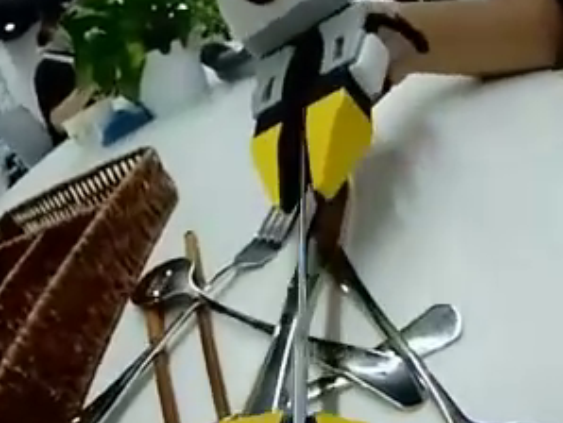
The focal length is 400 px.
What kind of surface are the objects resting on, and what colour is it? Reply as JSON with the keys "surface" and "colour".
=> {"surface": "table", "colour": "white"}
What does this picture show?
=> A gripper with yellow tips is over a white table scattered with metal cutlery and wooden sticks, with a brown woven basket to the left and a green plant behind.
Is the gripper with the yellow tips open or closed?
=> The gripper looks closed, with its yellow tips close together.
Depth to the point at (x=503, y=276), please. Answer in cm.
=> 15.0
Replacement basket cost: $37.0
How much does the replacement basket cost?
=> $37.0
